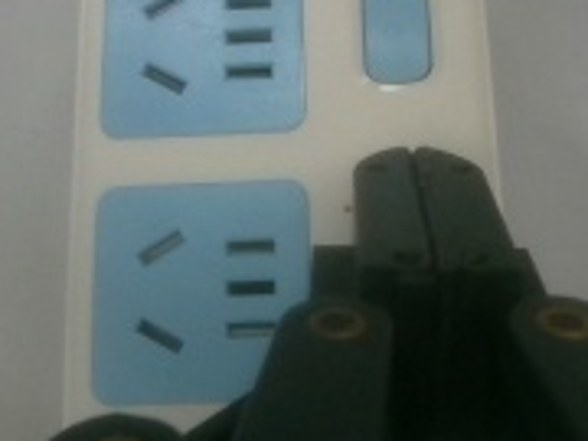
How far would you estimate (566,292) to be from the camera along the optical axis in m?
0.138

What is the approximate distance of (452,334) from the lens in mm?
79

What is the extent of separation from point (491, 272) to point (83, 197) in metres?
0.071

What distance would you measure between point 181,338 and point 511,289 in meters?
0.056

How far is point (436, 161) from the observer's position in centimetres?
10.7

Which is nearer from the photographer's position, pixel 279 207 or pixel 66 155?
pixel 279 207

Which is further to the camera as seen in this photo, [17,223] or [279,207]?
[17,223]

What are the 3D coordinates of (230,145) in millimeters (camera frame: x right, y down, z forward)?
(-10, -13, 118)

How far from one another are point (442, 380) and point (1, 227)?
0.346 ft

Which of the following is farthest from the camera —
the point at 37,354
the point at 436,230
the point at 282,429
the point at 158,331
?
the point at 37,354

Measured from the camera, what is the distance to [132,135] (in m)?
0.120

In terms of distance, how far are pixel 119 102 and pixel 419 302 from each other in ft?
0.220

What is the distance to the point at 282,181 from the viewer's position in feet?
0.381

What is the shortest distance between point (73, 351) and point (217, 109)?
0.146 feet

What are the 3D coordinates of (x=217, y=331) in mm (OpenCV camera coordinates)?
(-12, 17, 114)

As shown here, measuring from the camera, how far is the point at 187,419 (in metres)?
0.113

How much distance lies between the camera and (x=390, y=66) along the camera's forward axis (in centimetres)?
11.8

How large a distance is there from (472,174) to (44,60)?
0.338ft

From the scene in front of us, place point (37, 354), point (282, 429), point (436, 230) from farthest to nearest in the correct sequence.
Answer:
1. point (37, 354)
2. point (436, 230)
3. point (282, 429)

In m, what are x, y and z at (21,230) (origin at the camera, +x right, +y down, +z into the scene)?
(-0.056, 0.002, 0.151)

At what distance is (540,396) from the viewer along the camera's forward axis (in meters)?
0.063

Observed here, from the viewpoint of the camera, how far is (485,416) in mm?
81

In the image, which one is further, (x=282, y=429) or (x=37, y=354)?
(x=37, y=354)
